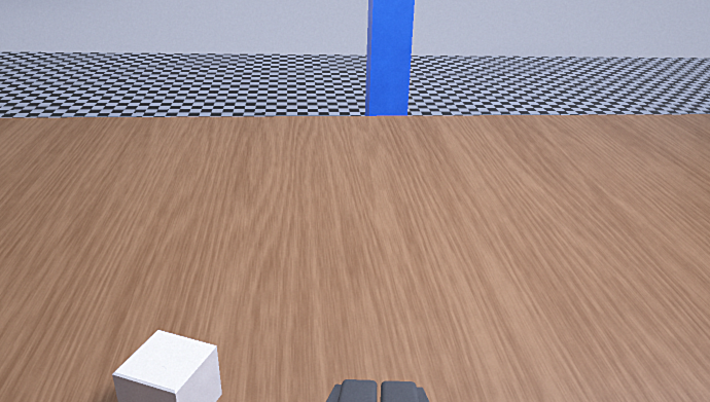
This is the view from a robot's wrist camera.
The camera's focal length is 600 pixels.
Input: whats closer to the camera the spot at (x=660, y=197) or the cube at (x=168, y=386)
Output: Of the spot at (x=660, y=197) and the cube at (x=168, y=386), the one in front from the camera's view is the cube at (x=168, y=386).
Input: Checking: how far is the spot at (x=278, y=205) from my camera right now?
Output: Measured from the camera, the spot at (x=278, y=205) is 43.1 centimetres away.
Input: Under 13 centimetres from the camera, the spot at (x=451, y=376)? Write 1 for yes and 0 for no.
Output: 0
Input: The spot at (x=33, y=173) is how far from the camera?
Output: The spot at (x=33, y=173) is at a depth of 46.9 centimetres.
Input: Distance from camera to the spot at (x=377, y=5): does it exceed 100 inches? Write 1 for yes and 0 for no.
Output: 0
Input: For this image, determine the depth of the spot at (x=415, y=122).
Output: The range from the camera to the spot at (x=415, y=122) is 59.2 centimetres.
